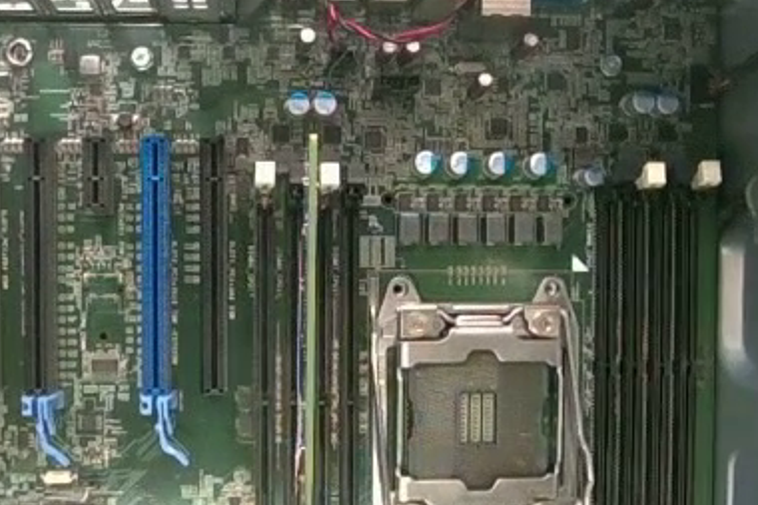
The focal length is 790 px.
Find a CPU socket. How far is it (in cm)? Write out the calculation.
Location: (481, 450)
Opposite edges: (374, 416), (581, 416)
Size in pixels = 581 - 374 = 207 px
Physical size ≈ 7.7 cm
Distance = focal length * physical size / size in pixels = 790 * 7.7 / 207 = 29.4 cm
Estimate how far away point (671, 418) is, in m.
0.290
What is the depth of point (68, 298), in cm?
28.1
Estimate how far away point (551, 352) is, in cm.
28.2
